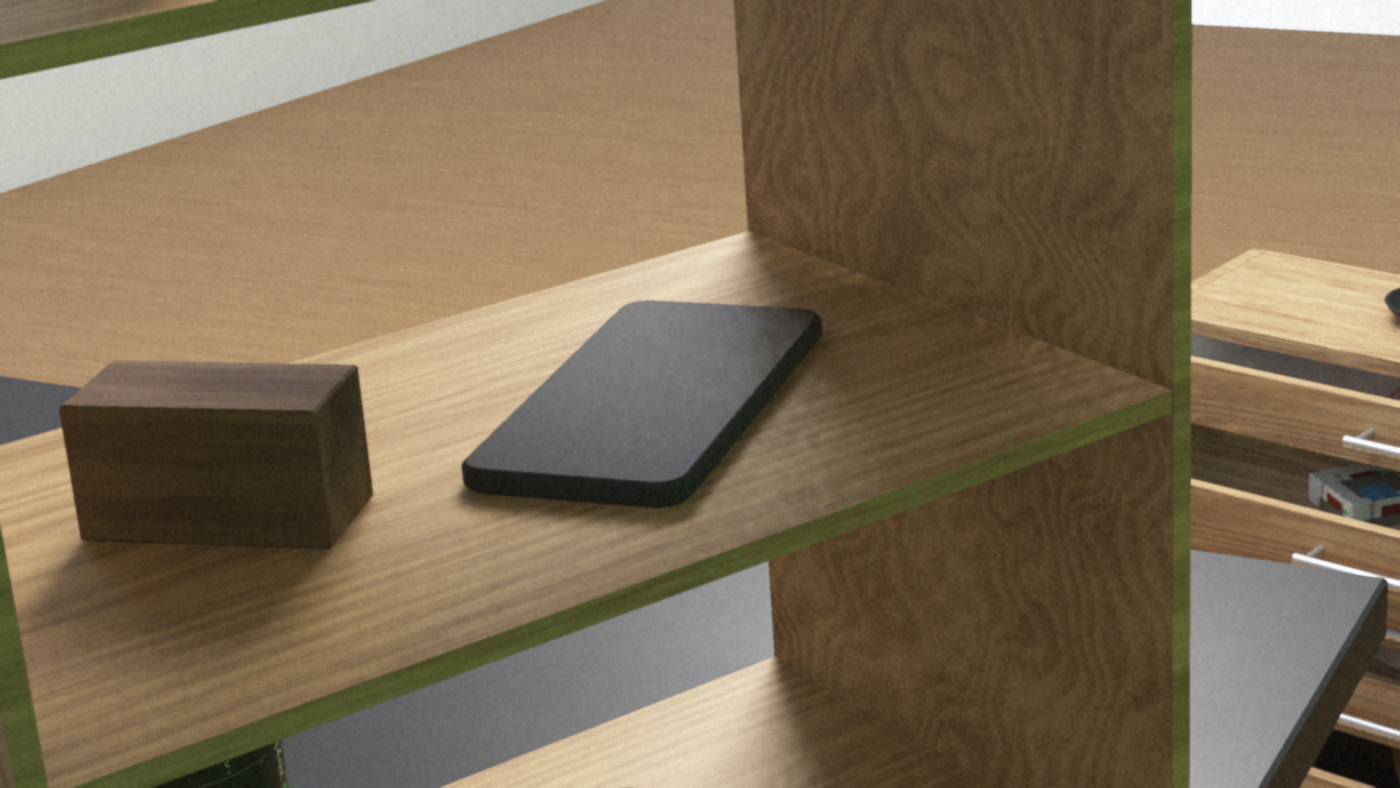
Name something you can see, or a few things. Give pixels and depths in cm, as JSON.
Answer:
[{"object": "phone", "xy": [645, 404], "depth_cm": 83.0}]

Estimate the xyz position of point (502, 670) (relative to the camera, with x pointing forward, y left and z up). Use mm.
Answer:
(1099, 82, -115)

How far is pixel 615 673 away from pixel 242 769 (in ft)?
0.883

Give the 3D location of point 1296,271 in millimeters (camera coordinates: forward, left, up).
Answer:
(2666, -604, 124)

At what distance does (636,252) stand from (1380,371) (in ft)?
6.304

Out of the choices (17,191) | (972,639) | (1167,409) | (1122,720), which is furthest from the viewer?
(17,191)

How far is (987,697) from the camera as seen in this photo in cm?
96.2

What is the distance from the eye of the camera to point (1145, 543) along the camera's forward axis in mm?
864

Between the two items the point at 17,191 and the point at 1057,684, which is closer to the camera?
the point at 1057,684

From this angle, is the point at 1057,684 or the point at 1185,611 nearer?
the point at 1185,611

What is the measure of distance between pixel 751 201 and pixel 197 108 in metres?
4.193

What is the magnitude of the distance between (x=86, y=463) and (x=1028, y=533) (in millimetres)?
329

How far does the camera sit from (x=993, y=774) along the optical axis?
97.1 cm

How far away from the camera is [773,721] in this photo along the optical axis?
3.371 ft

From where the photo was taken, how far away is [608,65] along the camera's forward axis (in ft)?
17.435

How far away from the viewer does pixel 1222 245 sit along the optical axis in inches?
159.39

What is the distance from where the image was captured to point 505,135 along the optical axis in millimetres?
4886

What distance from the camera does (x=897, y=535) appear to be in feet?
3.221
